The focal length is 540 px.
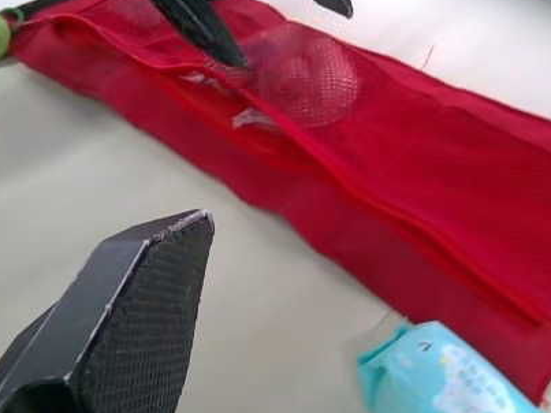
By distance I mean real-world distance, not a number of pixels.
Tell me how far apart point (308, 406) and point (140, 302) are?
17.6cm

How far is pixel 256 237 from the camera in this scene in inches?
11.69

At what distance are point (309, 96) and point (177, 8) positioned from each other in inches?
4.15

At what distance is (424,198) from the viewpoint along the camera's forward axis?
0.301 m

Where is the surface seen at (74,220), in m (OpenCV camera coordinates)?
(-0.110, 0.008, 0.309)

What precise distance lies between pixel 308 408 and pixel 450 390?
6.1 cm

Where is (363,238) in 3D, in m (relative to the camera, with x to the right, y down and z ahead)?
(0.047, 0.017, 0.282)

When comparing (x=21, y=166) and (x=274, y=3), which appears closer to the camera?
(x=21, y=166)

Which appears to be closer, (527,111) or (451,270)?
(451,270)

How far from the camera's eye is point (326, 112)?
0.360 m

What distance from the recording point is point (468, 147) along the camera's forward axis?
0.337 metres

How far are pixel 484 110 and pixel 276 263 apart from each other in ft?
0.643

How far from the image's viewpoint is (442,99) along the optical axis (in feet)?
1.225

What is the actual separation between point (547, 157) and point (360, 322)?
17.7 cm

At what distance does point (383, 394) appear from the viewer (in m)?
0.225

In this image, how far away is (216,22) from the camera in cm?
30.7

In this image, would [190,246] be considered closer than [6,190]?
Yes

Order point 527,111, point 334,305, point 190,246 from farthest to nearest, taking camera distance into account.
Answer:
point 527,111 > point 334,305 > point 190,246

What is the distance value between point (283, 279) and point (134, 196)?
0.345 ft

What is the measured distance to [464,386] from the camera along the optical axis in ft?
0.700

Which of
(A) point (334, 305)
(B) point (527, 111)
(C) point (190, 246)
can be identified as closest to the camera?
(C) point (190, 246)

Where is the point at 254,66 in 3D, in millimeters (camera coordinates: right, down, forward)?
(-14, -100, 384)

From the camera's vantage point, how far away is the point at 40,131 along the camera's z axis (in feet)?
1.195
